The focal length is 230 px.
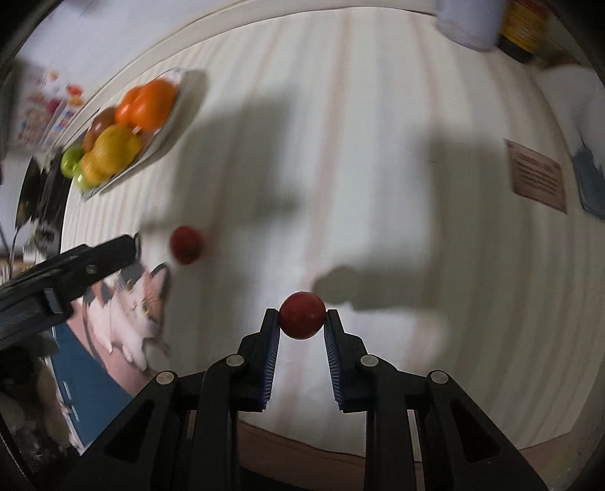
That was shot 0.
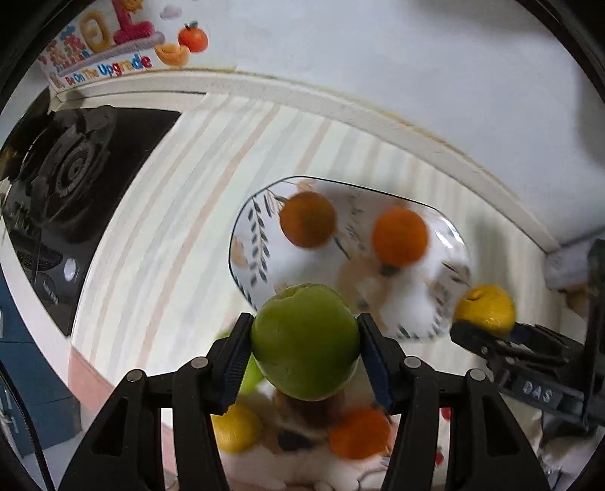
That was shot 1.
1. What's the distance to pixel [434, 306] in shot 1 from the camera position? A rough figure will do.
Pixel [434, 306] in shot 1 appears at a camera distance of 23 cm.
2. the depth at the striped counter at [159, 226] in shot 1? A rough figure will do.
The depth of the striped counter at [159, 226] in shot 1 is 24 cm.
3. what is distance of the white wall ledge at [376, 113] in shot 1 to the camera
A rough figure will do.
The range from the camera to the white wall ledge at [376, 113] in shot 1 is 25 cm.
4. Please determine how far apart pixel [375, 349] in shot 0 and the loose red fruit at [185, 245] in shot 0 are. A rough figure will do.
In the real scene, pixel [375, 349] in shot 0 and the loose red fruit at [185, 245] in shot 0 are separated by 15 cm, point to point.
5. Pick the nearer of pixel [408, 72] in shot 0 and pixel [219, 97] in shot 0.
Weighing pixel [408, 72] in shot 0 against pixel [219, 97] in shot 0 for camera distance, the nearer is pixel [408, 72] in shot 0.
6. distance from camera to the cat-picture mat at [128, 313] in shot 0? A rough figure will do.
The distance between the camera and the cat-picture mat at [128, 313] in shot 0 comes out to 21 cm.
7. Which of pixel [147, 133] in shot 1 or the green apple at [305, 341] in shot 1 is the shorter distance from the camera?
In the depth comparison of pixel [147, 133] in shot 1 and the green apple at [305, 341] in shot 1, the closer one is the green apple at [305, 341] in shot 1.
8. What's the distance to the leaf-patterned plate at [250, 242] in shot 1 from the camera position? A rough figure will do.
Looking through the camera, the leaf-patterned plate at [250, 242] in shot 1 is about 23 cm away.
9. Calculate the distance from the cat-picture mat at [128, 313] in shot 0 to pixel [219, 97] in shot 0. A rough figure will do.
The Euclidean distance from the cat-picture mat at [128, 313] in shot 0 to pixel [219, 97] in shot 0 measures 26 cm.
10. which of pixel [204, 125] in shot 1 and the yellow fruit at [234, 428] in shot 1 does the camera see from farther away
Depth comparison of pixel [204, 125] in shot 1 and the yellow fruit at [234, 428] in shot 1: the farther is pixel [204, 125] in shot 1.
